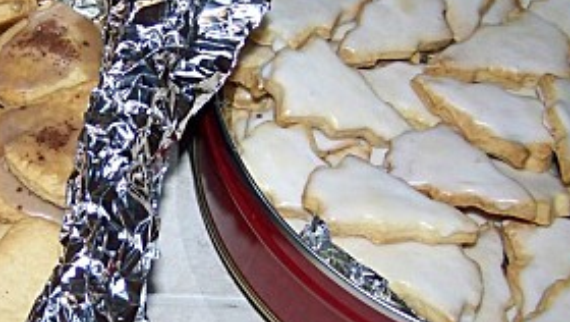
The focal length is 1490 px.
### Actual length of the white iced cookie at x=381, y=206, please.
Approx. 64 mm.

